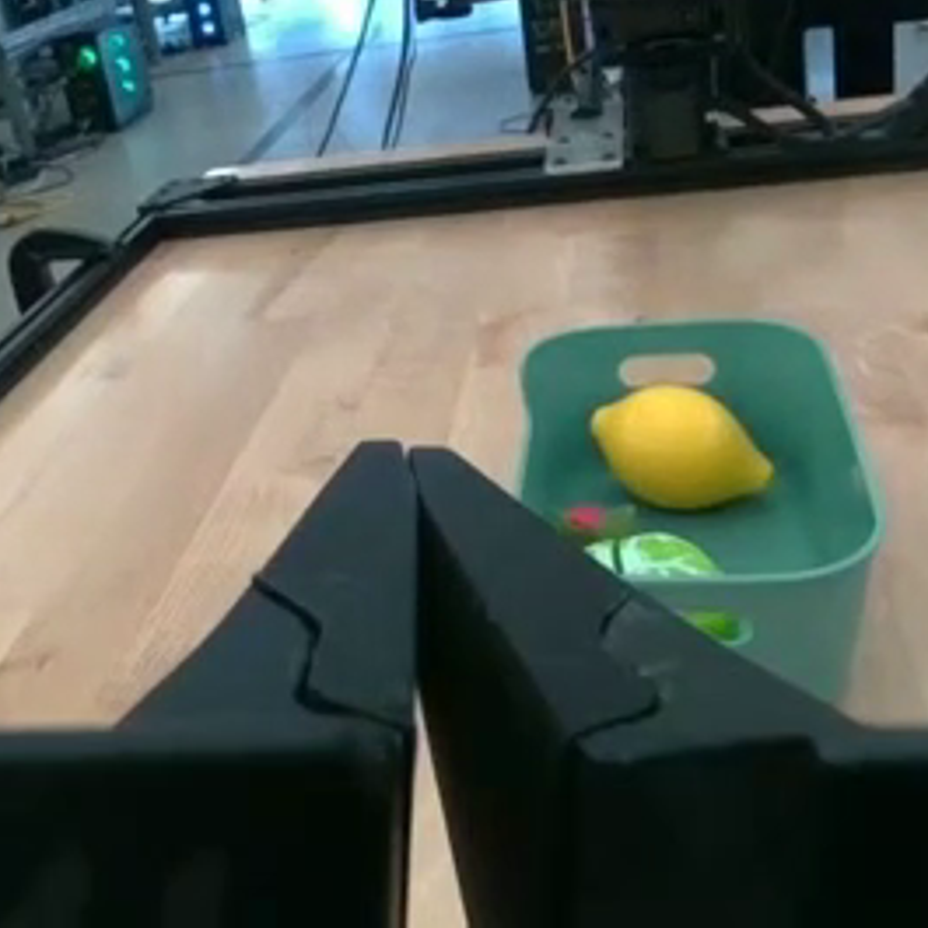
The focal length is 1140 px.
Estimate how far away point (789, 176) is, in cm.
70.2
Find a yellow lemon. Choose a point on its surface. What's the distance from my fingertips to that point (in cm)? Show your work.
Where the fingertips would meet: pixel (419, 507), depth: about 11.0 cm
Yellow lemon: pixel (681, 456), depth: about 38.8 cm
Ahead = object depth - fingertip depth = 38.8 - 11.0 = 27.8 cm
Right of the fingertips: about 11.6 cm
Down from the fingertips: about 3.2 cm
Straight-line distance = sqrt(ahead^2 + right^2 + down^2) = sqrt(27.8^2 + 11.6^2 + 3.2^2) = 30.3 cm
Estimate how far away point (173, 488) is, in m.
0.492
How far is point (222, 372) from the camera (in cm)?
59.5
